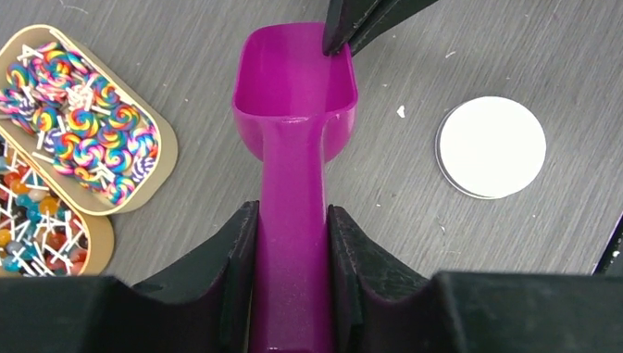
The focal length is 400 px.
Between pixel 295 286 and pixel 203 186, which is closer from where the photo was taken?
pixel 295 286

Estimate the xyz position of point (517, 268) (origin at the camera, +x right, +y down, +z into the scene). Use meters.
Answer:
(0.166, 0.074, 0.329)

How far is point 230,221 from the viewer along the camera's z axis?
122mm

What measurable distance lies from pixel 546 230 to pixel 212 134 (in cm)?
29.5

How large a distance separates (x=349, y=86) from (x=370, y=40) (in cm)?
3.3

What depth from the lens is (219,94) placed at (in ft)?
1.204

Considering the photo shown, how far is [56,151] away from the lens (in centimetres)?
35.5

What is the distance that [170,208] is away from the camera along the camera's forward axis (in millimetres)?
366

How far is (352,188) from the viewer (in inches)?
13.72

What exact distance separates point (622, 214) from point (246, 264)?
346mm

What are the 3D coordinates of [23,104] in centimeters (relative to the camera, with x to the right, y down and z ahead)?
(-26.3, -6.6, 35.2)

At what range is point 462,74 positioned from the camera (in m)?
0.343

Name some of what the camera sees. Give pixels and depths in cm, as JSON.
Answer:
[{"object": "magenta plastic scoop", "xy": [295, 97], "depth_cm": 23.0}]

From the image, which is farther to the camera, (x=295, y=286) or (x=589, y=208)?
(x=589, y=208)

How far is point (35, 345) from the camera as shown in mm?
30

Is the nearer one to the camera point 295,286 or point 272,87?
point 295,286

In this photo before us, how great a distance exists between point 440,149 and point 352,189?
0.080 meters

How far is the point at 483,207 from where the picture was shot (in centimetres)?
33.5
